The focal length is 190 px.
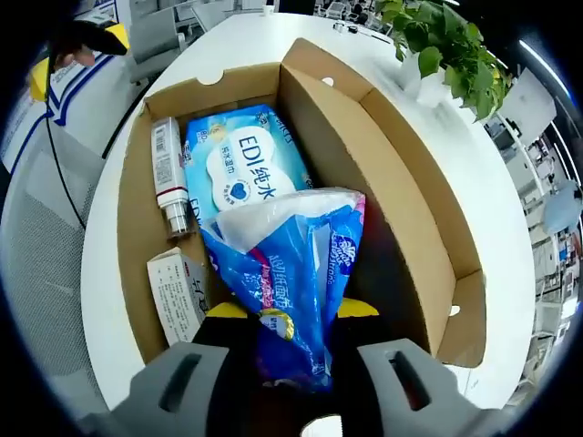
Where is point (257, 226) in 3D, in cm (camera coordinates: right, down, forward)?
(-1.6, 0.5, 8.7)

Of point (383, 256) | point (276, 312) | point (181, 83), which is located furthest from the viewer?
point (181, 83)

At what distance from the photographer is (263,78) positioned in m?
0.166

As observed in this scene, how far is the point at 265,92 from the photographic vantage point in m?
0.183

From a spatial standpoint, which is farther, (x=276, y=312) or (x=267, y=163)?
(x=267, y=163)

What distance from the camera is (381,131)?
23.1 cm

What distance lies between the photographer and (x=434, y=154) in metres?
0.268

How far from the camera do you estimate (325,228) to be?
0.281 feet

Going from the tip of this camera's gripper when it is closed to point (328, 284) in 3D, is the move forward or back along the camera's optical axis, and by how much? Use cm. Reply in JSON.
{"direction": "back", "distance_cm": 4.8}

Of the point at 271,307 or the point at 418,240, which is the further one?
the point at 418,240

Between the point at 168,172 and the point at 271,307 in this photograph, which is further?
the point at 168,172

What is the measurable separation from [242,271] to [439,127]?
0.491 meters

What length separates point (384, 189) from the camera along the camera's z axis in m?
0.119

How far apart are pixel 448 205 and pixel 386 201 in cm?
14.1

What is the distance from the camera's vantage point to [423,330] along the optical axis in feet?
0.256

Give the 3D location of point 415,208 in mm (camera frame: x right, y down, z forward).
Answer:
(115, -7, 152)

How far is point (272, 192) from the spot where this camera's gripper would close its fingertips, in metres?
0.089

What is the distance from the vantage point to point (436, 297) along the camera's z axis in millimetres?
101

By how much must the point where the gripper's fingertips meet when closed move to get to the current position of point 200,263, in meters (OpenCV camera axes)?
(-0.093, -0.012, 0.027)

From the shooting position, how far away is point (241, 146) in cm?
17.9

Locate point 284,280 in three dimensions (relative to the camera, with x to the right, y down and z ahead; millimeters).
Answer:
(-3, 28, 79)

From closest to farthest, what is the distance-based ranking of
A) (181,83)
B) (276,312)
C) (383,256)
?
(276,312)
(383,256)
(181,83)

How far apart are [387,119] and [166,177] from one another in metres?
0.277

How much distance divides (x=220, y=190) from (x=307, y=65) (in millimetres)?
171

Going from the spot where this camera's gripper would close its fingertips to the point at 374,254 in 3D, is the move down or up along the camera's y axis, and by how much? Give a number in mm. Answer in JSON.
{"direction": "up", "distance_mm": 30}

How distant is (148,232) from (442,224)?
0.298 metres

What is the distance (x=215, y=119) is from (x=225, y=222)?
151mm
